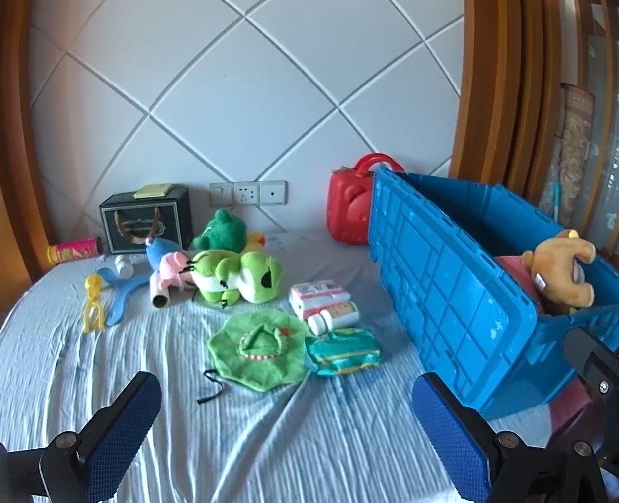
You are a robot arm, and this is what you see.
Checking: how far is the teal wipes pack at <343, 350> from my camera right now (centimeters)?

approx. 54.1 cm

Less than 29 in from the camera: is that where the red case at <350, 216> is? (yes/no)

no

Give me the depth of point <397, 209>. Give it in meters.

approx. 0.604 m

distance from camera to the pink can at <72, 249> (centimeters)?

approx. 79.6 cm

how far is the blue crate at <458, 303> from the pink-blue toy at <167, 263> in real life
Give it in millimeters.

approx. 621 mm

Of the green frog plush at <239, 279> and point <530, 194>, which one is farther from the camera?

point <530, 194>

